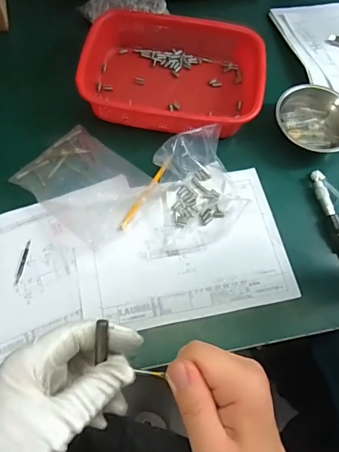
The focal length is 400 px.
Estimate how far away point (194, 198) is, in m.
0.555
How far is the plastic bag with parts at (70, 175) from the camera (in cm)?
62.3
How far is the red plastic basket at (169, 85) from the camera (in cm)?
69.1
